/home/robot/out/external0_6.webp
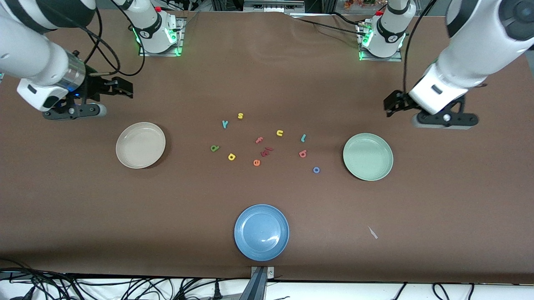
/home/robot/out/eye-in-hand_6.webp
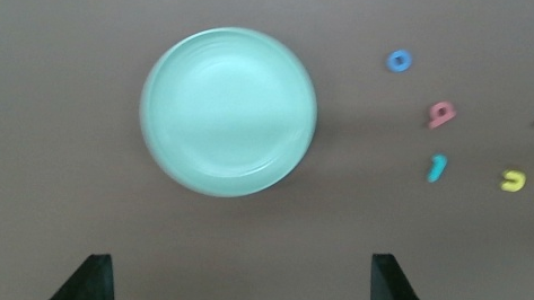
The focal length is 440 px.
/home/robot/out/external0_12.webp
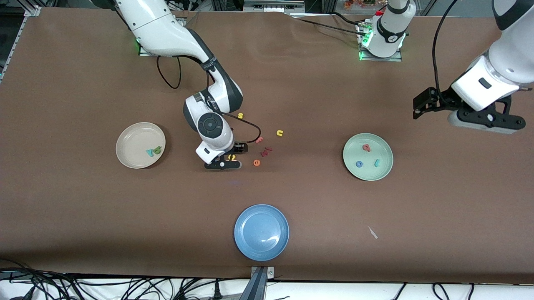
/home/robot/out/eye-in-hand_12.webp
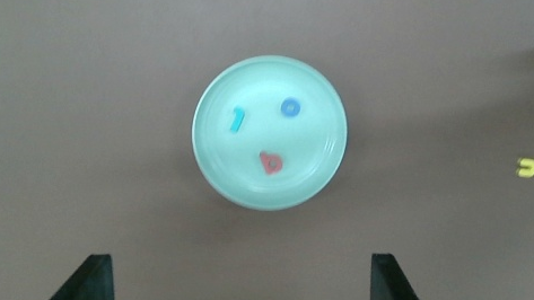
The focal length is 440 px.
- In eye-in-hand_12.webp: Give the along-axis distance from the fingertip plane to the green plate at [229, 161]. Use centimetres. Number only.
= 40.7
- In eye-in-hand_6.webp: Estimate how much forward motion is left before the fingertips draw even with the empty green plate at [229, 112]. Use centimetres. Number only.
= 36.3
